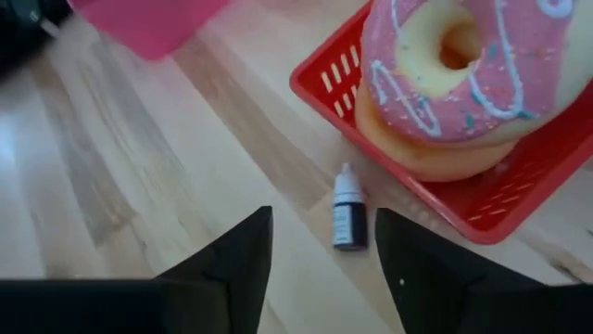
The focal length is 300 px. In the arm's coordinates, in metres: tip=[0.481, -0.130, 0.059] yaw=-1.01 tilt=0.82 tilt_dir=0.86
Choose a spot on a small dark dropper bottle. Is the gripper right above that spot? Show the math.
Small dark dropper bottle: at (349, 220)
Where the gripper would land: (348, 244)
Gap right in the image ≈ 0.002 m
Gap up in the image ≈ 0.012 m
Image right, in the arm's axes = (cos(yaw), sin(yaw)) = (cos(-1.01), sin(-1.01)) = (0.532, -0.847)
Image up, in the arm's axes = (-sin(yaw), cos(yaw)) = (0.847, 0.532)
Move = gap right × image right + gap up × image up = 0.002 × (0.532, -0.847) + 0.012 × (0.847, 0.532) = (0.011, 0.005) m
Target = tip + move = (0.481, -0.130) + (0.011, 0.005) = (0.492, -0.125) m
Length of the move = √(0.011² + 0.005²) = 0.012 m
Lined up (within 0.02 m)? 0.012 < 0.02, so yes
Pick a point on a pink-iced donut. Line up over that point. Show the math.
Pink-iced donut: at (460, 79)
Where the gripper would land: (348, 244)
Gap right in the image ≈ 0.054 m
Gap up in the image ≈ 0.049 m
Image right, in the arm's axes = (cos(yaw), sin(yaw)) = (cos(-1.01), sin(-1.01)) = (0.532, -0.847)
Image up, in the arm's axes = (-sin(yaw), cos(yaw)) = (0.847, 0.532)
Move = gap right × image right + gap up × image up = 0.054 × (0.532, -0.847) + 0.049 × (0.847, 0.532) = (0.070, -0.020) m
Target = tip + move = (0.481, -0.130) + (0.070, -0.020) = (0.551, -0.150) m
Length of the move = √(0.070² + (-0.020)²) = 0.073 m
Lined up before moving (within 0.02 m)? 0.073 ≥ 0.02, so no
